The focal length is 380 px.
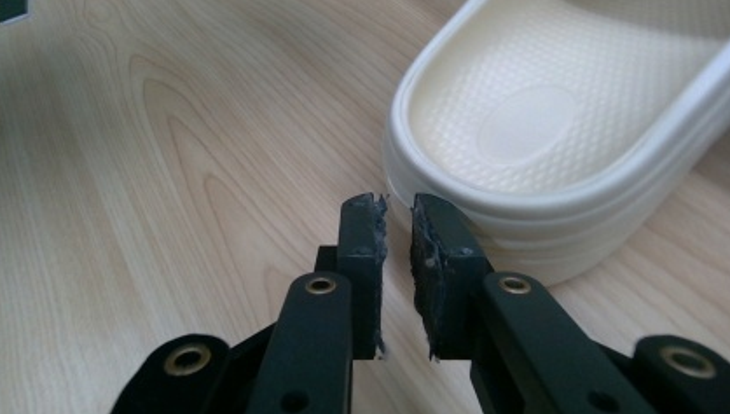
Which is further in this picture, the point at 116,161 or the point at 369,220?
the point at 116,161

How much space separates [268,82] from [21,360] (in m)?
0.16

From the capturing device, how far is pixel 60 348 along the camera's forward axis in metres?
0.14

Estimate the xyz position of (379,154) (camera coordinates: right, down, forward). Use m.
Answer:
(0.007, -0.023, 0.170)

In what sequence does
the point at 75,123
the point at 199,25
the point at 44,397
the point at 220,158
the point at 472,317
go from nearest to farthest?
1. the point at 472,317
2. the point at 44,397
3. the point at 220,158
4. the point at 75,123
5. the point at 199,25

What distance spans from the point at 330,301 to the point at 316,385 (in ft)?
0.06

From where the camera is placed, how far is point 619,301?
12.7 cm

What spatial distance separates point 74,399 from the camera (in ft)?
0.44

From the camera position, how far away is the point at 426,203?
3.68 inches

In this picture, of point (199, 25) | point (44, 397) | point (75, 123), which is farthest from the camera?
point (199, 25)

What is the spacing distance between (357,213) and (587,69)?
0.13 metres

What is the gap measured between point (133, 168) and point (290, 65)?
0.316 feet

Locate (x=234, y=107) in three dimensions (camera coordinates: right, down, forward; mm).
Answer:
(-68, -52, 197)

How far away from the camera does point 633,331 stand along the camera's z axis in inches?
4.81

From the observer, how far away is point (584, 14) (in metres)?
0.17

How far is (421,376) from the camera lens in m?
0.12

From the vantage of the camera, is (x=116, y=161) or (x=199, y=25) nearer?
(x=116, y=161)

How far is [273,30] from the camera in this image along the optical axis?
0.23 m

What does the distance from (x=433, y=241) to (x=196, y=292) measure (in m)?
0.11

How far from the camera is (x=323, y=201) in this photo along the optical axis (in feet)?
0.53

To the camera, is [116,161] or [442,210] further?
[116,161]

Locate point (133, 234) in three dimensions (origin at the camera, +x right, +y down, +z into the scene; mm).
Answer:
(-101, 12, 164)

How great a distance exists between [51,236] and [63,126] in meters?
0.07
